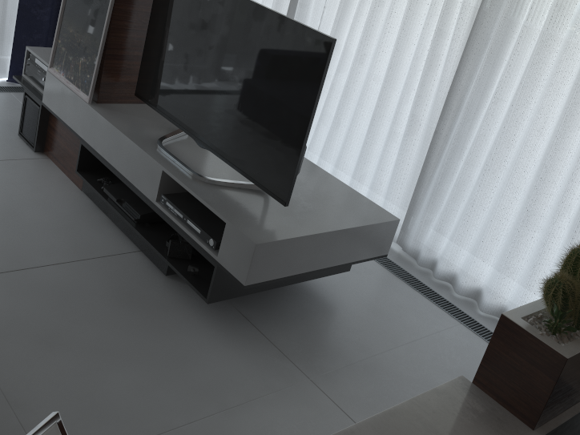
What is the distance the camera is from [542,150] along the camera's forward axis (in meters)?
3.47

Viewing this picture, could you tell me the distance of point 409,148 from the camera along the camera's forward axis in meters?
4.03

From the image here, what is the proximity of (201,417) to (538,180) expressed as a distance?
196 cm

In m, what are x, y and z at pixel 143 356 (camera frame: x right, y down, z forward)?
(-0.56, 0.52, 2.74)

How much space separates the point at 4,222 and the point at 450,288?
7.62ft

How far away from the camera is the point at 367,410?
111 inches

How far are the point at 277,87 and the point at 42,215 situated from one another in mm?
1429

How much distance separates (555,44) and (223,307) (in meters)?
1.99

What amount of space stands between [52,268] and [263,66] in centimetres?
127

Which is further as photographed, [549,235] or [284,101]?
[549,235]

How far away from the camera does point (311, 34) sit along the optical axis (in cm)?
264

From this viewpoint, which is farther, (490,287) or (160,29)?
(490,287)

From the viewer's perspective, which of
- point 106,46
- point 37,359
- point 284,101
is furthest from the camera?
point 106,46

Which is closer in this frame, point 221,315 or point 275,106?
point 275,106

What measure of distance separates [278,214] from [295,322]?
0.55 metres

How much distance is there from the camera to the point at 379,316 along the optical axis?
3.46 meters

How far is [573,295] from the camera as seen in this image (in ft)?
5.53

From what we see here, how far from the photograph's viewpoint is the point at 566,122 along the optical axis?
129 inches

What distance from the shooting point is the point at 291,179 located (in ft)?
9.21

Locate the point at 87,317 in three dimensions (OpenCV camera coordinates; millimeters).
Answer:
(-804, 395, 2857)

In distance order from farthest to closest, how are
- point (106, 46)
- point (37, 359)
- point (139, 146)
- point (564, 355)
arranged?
1. point (106, 46)
2. point (139, 146)
3. point (37, 359)
4. point (564, 355)

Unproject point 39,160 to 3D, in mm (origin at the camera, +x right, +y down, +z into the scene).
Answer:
(-1417, -323, 3994)

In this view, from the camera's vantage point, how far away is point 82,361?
262cm
